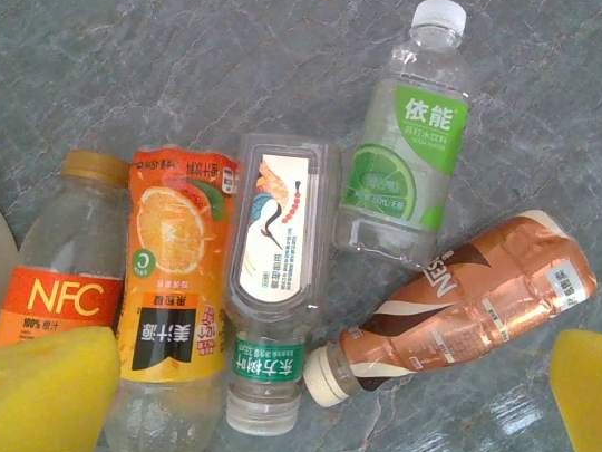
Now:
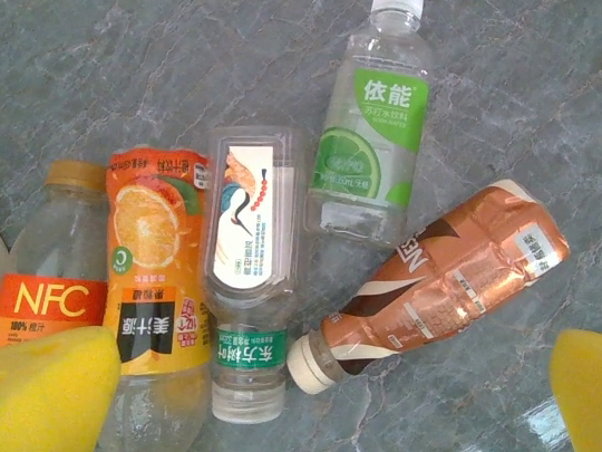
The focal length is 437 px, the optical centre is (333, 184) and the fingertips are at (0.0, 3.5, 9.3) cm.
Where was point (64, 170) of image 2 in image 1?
[81, 160]
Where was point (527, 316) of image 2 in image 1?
[539, 341]
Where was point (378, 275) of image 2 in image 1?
[402, 294]
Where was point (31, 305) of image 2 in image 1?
[46, 302]
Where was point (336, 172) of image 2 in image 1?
[371, 190]
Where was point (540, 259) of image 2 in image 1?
[569, 295]
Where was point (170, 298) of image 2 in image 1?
[191, 305]
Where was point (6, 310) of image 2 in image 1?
[18, 306]
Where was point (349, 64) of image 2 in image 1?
[391, 79]
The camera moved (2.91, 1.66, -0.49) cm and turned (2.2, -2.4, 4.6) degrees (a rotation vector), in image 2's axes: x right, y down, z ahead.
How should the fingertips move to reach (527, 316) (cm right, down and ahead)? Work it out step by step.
Match in image 1: (539, 341)
Lens distortion: small
Without the rotation = (539, 341) rotated by (-2.2, 2.4, -4.6) degrees = (578, 345)
Parallax in x = 578 − 527 = 51 px
Pixels from centre = 578 − 333 = 245 px
Depth = (focal length × move right − pixels from centre × move ahead) / parallax = (437 × 2.91 − 245 × (-0.49)) / 51 = (1271.67 − (-120.05)) / 51 = 1391.72 / 51 = 27.3 cm
Right of the camera ≈ 12.3 cm
Down from the camera ≈ 8.3 cm
From the fingertips = (right, down, depth) − fingertips = (12.3, 8.3, 27.3) − (0.0, 3.5, 9.3) = (12.3, 4.8, 18.0) cm
Between the fingers? no
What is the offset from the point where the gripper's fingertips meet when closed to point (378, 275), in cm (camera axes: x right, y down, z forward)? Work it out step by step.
Match in image 1: (402, 294)
Lens distortion: small
Without the rotation = (402, 294) rotated by (-2.2, 2.4, -4.6) degrees = (431, 306)
Parallax in x = 431 − 378 = 53 px
Pixels from centre = 431 − 333 = 98 px
Depth = (focal length × move right − pixels from centre × move ahead) / parallax = (437 × 2.91 − 98 × (-0.49)) / 53 = (1271.67 − (-48.02)) / 53 = 1319.69 / 53 = 24.9 cm
Right of the camera = (x − centre x) × depth / focal length = (378 − 333) × 24.9 / 437 = 2.6 cm
Down from the camera = (y − centre y) × depth / focal length = (275 − 184) × 24.9 / 437 = 5.2 cm
From the fingertips = (right, down, depth) − fingertips = (2.6, 5.2, 24.9) − (0.0, 3.5, 9.3) = (2.6, 1.7, 15.6) cm
Between the fingers? no
